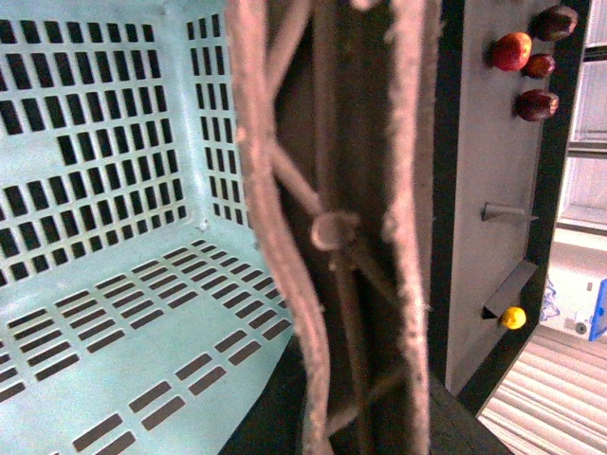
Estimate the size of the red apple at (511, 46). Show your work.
Actual size ~ 7.3 cm
Edges: (511, 33), (511, 70)
Size in the image = 70 - 33 = 37 px
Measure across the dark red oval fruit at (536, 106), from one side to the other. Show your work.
Actual size ~ 7.9 cm
Edges: (536, 89), (536, 120)
Size in the image = 120 - 89 = 31 px
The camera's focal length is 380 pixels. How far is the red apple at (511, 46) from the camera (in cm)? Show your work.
Depth = focal length * actual size / size in the image = 380 * 7.3 / 37 = 75.0 cm
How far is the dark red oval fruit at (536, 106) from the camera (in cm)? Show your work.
Depth = focal length * actual size / size in the image = 380 * 7.9 / 31 = 96.8 cm
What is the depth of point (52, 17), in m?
0.241
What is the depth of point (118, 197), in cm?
30.5
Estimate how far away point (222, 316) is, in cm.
28.1
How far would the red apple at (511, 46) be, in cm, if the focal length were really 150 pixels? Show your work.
Depth = focal length * actual size / size in the image = 150 * 7.3 / 37 = 29.6 cm
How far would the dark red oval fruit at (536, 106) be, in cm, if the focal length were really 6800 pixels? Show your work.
Depth = focal length * actual size / size in the image = 6800 * 7.9 / 31 = 1732.9 cm
